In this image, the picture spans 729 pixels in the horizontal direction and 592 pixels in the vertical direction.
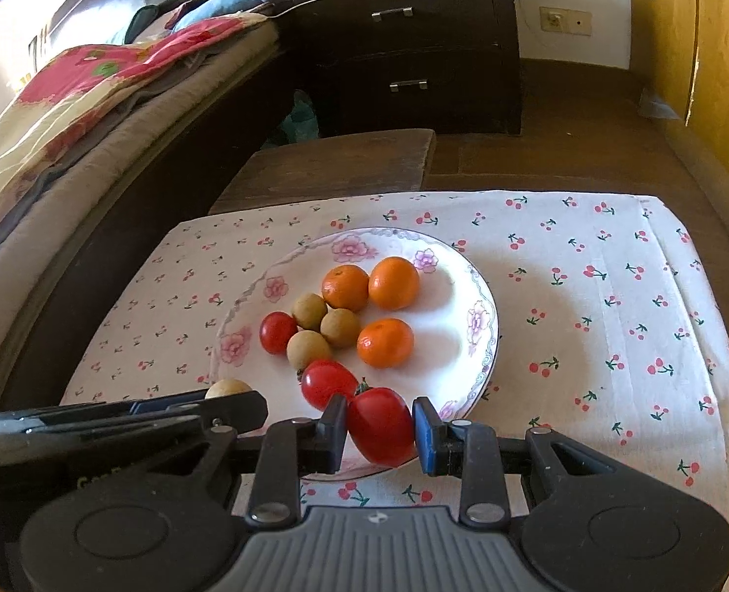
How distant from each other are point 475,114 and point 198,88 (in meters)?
0.625

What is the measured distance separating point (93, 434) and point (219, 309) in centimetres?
24.3

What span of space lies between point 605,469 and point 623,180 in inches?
32.88

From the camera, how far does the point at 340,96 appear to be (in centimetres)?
82.9

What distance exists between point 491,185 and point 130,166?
0.663 m

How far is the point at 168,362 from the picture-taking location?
280 millimetres

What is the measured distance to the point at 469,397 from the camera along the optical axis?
168 millimetres

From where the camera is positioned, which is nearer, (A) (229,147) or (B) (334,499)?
(B) (334,499)

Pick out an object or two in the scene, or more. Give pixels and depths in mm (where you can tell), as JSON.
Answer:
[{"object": "dark drawer cabinet", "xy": [404, 52], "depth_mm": 709}, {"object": "bed", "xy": [79, 116]}, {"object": "red tomato", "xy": [381, 426], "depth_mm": 122}]

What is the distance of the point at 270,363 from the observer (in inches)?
9.60

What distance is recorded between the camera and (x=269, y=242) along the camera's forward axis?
0.349 m

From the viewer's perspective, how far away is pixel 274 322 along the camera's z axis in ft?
0.781

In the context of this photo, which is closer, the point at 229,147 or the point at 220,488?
the point at 220,488

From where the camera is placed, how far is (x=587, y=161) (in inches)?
27.71

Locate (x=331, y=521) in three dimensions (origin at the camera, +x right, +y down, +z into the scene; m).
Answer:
(-0.006, 0.038, 0.054)

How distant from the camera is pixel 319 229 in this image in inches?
13.35

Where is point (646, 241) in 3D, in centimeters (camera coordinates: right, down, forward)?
(22.5, -4.8, 23.0)
